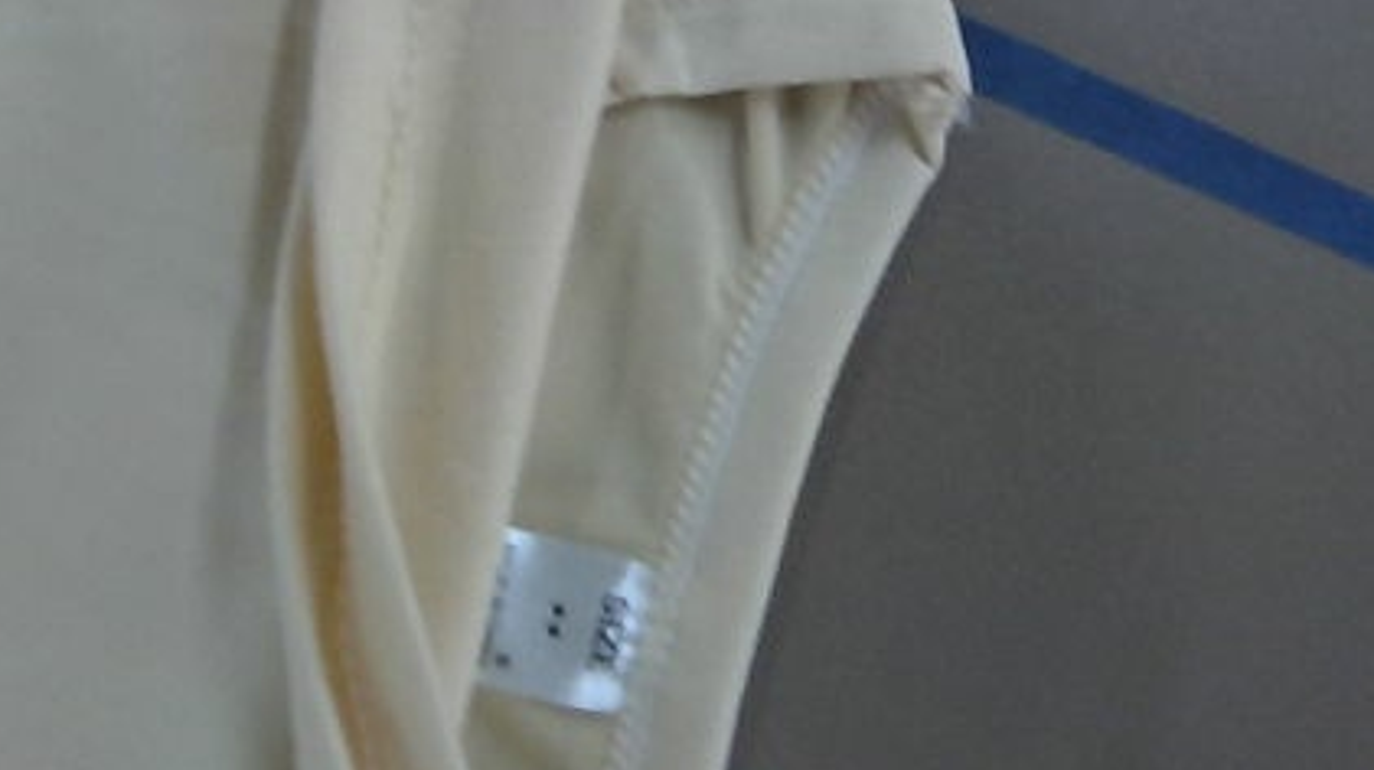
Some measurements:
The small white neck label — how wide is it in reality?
20 mm

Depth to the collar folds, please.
201 mm

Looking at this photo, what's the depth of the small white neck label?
202 mm

